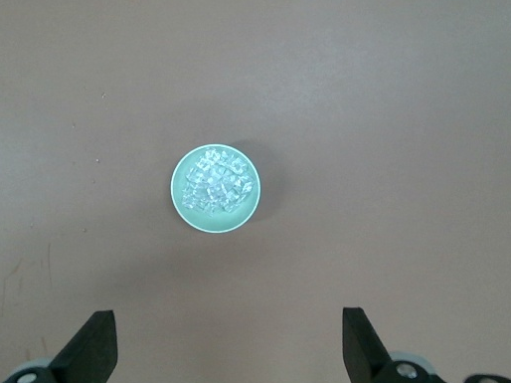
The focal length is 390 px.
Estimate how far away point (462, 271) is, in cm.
63.6
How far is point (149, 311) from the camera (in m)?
0.65
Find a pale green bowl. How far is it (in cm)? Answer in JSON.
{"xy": [225, 221], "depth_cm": 60.3}
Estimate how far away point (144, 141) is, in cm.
61.9
